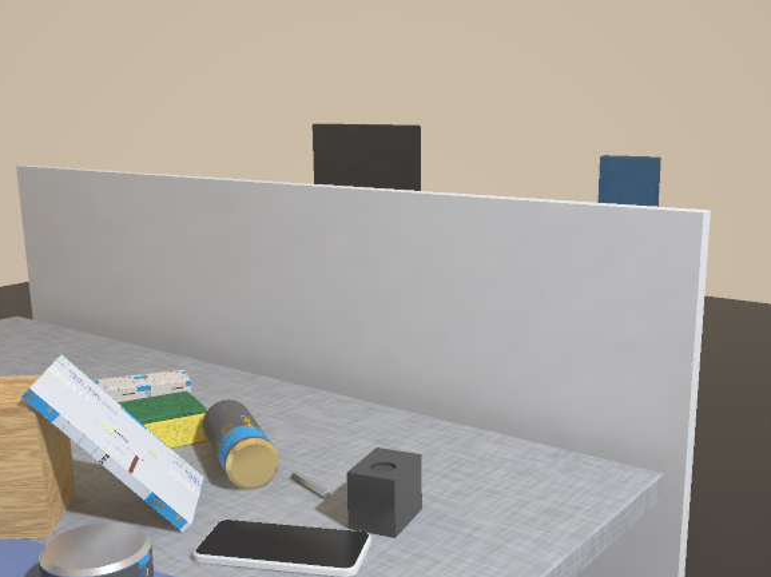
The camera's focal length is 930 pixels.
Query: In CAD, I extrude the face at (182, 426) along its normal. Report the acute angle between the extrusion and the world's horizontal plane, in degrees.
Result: 1 degree.
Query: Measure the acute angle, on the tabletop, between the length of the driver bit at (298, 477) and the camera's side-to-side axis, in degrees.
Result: 53 degrees.
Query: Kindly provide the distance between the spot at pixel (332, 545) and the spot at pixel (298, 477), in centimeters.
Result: 15 cm.
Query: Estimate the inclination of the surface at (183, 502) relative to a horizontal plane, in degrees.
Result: 46 degrees.
